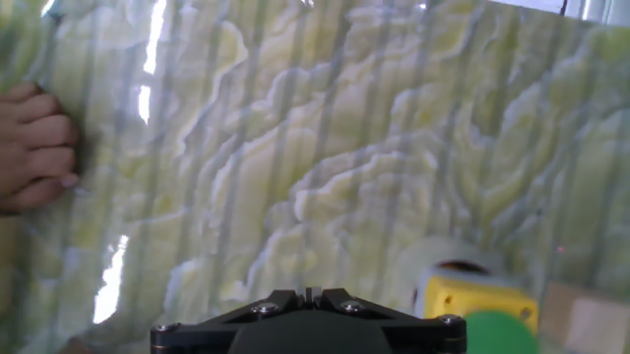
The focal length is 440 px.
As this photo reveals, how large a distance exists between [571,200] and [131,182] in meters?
0.434

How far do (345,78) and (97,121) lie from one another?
251 millimetres

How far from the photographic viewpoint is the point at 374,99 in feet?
1.424

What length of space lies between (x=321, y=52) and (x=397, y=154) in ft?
0.408

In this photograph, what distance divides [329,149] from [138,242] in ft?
0.708

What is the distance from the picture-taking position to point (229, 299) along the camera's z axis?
453 mm

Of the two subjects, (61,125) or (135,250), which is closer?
(61,125)

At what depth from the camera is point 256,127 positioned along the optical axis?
44.1cm

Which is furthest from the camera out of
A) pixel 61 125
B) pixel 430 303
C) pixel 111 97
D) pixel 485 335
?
pixel 111 97

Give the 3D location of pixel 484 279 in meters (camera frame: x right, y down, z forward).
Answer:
(0.134, 0.086, 0.358)

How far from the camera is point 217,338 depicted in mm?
112

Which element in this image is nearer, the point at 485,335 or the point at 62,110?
the point at 485,335

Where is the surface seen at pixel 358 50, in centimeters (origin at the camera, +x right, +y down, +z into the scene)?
(4.0, -11.9, 43.2)

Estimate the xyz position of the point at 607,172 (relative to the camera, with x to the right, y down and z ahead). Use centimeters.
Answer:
(27.8, 0.0, 42.8)

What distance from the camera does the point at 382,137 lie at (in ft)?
1.431

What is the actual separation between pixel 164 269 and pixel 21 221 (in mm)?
156

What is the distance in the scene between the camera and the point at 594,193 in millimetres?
430

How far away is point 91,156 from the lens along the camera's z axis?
45.1 centimetres

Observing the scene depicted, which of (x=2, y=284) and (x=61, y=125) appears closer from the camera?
(x=61, y=125)

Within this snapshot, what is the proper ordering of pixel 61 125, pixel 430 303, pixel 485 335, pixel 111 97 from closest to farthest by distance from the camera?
pixel 485 335
pixel 430 303
pixel 61 125
pixel 111 97

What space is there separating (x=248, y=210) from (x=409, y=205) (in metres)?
0.161

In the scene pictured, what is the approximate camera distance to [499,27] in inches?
16.71

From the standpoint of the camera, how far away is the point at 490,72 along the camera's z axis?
0.428 meters
